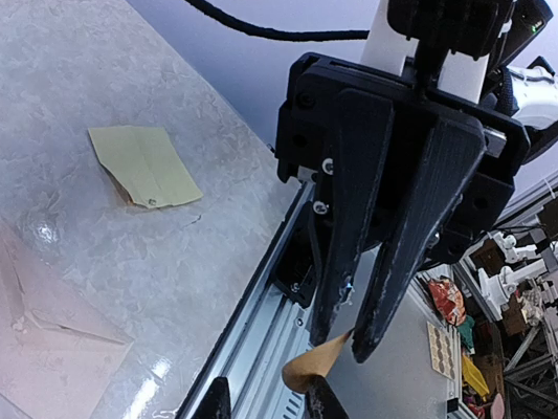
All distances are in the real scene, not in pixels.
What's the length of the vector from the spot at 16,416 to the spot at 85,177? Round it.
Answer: 24 cm
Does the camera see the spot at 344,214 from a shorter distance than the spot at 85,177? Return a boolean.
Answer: true
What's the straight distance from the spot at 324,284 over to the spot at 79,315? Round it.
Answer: 26 cm
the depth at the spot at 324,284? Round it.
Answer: 10 cm
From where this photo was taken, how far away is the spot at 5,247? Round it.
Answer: 25 cm
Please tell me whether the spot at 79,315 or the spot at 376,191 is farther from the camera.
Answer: the spot at 79,315
